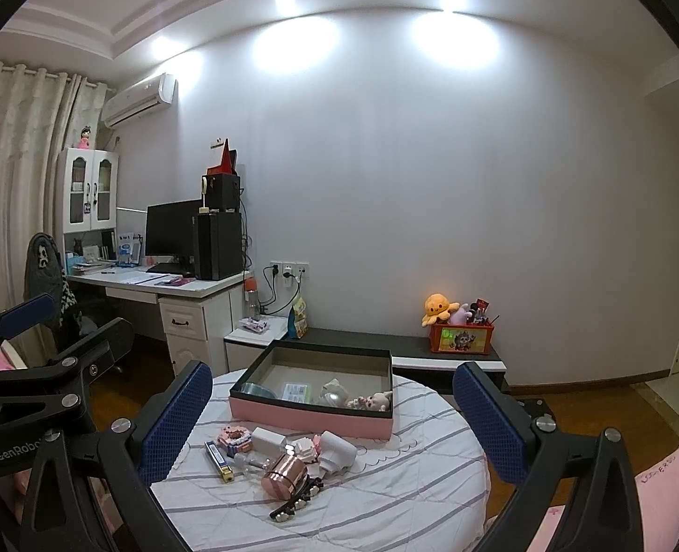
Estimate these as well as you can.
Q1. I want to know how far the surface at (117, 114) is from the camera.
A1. The surface at (117, 114) appears at a camera distance of 1.62m.

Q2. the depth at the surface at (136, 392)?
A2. From where the picture was taken, the surface at (136, 392) is about 1.39m away.

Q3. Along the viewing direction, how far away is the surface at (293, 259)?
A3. From the viewpoint of this photo, the surface at (293, 259) is 1.67m away.

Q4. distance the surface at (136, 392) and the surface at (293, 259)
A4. The Euclidean distance from the surface at (136, 392) to the surface at (293, 259) measures 1.35m.

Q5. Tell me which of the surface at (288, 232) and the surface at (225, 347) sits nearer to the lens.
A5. Measured from the camera, the closer of the surface at (288, 232) and the surface at (225, 347) is the surface at (225, 347).

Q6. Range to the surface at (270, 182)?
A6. The estimated depth of the surface at (270, 182) from the camera is 1.62m.

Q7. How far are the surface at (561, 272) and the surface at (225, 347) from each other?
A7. The 3D distance between the surface at (561, 272) and the surface at (225, 347) comes to 2.00m.

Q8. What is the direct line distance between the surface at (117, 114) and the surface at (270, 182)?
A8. The distance from the surface at (117, 114) to the surface at (270, 182) is 1.70m.

